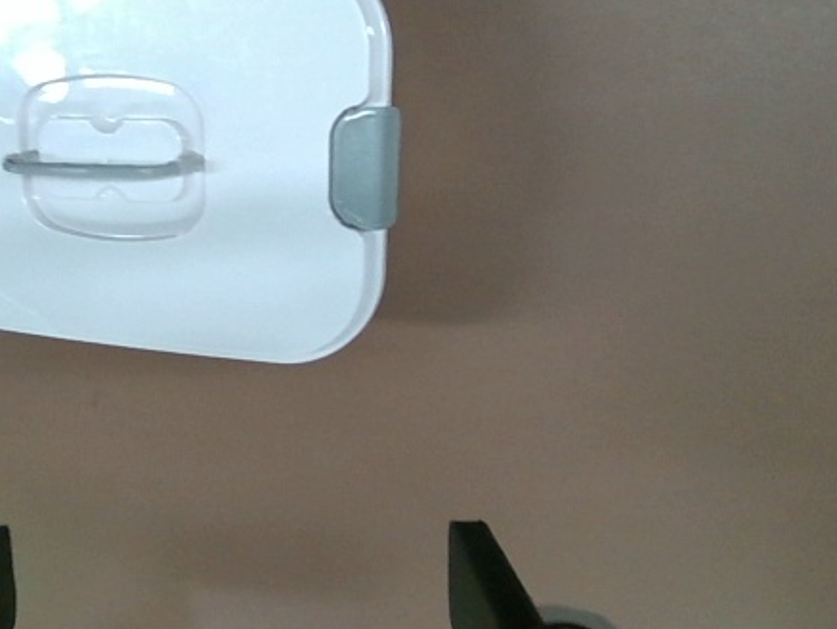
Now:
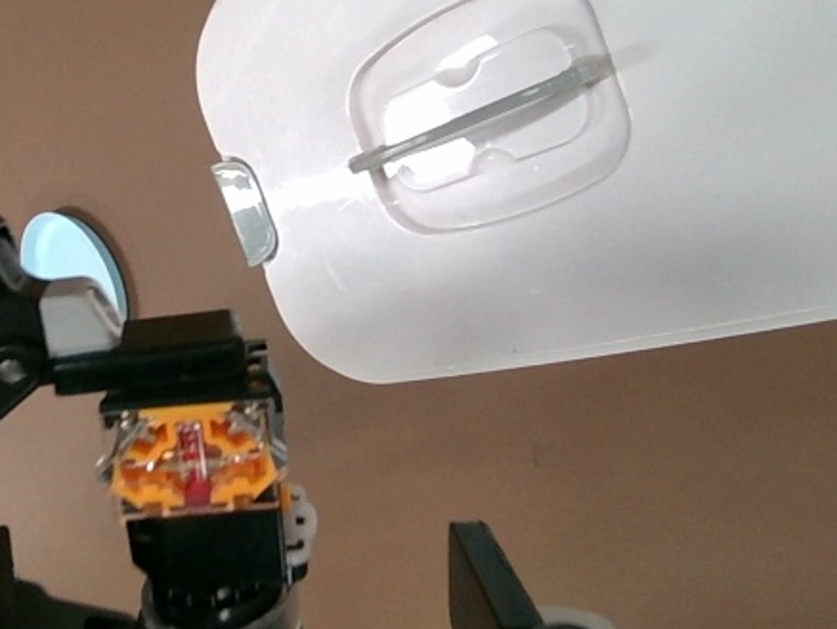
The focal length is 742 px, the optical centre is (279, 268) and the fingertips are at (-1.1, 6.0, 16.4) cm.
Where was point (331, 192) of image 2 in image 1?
out of view
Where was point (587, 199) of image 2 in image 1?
[165, 244]
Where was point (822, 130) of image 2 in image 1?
[299, 255]
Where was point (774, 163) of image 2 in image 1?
[273, 264]
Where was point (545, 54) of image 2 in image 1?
[166, 138]
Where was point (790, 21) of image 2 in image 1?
[300, 186]
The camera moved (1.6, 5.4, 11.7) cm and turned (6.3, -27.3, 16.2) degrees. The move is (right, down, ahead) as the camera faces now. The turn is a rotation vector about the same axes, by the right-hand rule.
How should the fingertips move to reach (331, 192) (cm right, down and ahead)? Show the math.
Same point in image 1: out of view, so can't triangulate
Depth: about 40.1 cm
Right of the camera = (x - centre x) * depth / focal length = (331 - 279) * 40.1 / 742 = 2.8 cm
Down from the camera = (y - centre y) * depth / focal length = (192 - 268) * 40.1 / 742 = -4.1 cm
Offset = (right, down, depth) - fingertips = (2.8, -4.1, 40.1) - (-1.1, 6.0, 16.4) = (3.9, -10.1, 23.7) cm
Between the fingers? no
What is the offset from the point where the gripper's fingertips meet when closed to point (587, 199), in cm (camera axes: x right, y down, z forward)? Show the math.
Same point in image 1: (165, 244)
Lens distortion: small
With the camera's turn undone = (165, 244) rotated by (-6.3, 27.3, -16.2) degrees = (534, 309)
Disparity in y = 309 - 199 = 110 px
Pixels from centre = 309 - 268 = 41 px
Depth = (focal length * move down - pixels from centre * move ahead) / disparity = (742 * 5.4 - 41 * 11.7) / 110 = (4006.8 - 479.7) / 110 = 3527.1 / 110 = 32.1 cm
Right of the camera = (x - centre x) * depth / focal length = (587 - 279) * 32.1 / 742 = 13.3 cm
Down from the camera = (y - centre y) * depth / focal length = (199 - 268) * 32.1 / 742 = -3.0 cm
Offset = (right, down, depth) - fingertips = (13.3, -3.0, 32.1) - (-1.1, 6.0, 16.4) = (14.4, -9.0, 15.7) cm
Between the fingers? no
